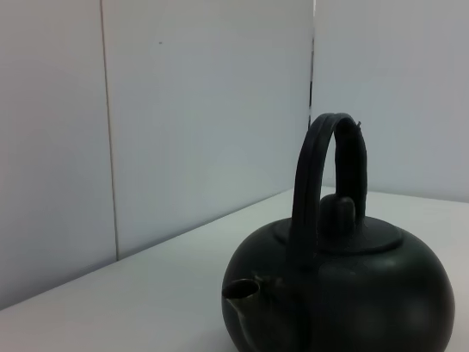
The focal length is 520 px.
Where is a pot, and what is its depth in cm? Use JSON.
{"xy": [341, 318], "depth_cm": 26.7}
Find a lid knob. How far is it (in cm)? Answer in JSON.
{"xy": [344, 209], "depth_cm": 30.0}
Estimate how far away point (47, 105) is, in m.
0.441
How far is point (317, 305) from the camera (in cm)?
26.8
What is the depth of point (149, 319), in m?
0.400
